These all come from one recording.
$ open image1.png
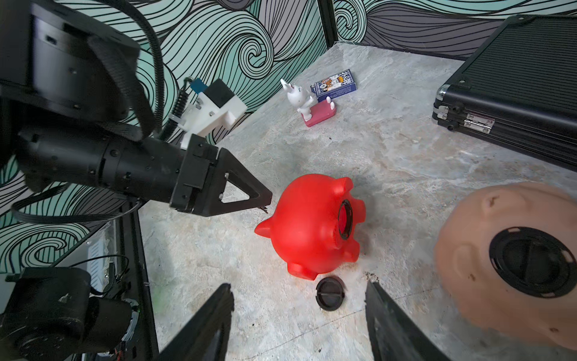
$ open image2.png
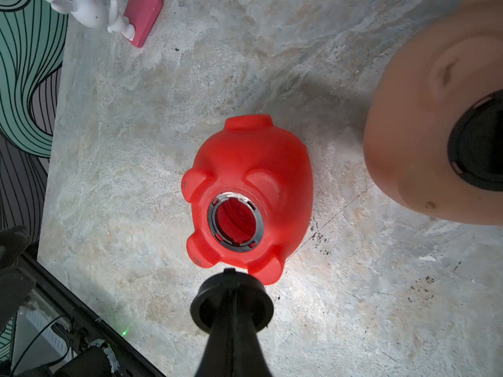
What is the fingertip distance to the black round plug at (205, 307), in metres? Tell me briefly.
0.012 m from the fingertips.
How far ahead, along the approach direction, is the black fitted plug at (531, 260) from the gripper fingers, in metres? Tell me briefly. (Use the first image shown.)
Approx. 0.043 m.
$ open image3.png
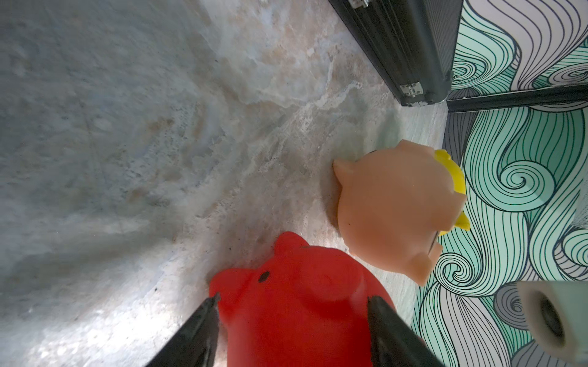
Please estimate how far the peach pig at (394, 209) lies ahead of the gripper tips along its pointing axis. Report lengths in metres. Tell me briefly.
0.082 m along the approach axis.
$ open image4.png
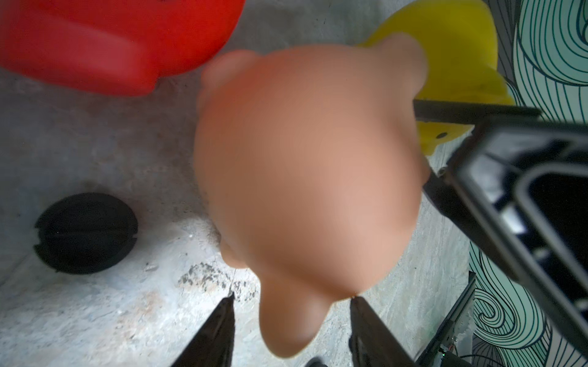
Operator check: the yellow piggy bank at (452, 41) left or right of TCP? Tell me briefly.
Confirmed: right.
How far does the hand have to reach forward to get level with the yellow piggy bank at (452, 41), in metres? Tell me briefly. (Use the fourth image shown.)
About 0.115 m along the axis.
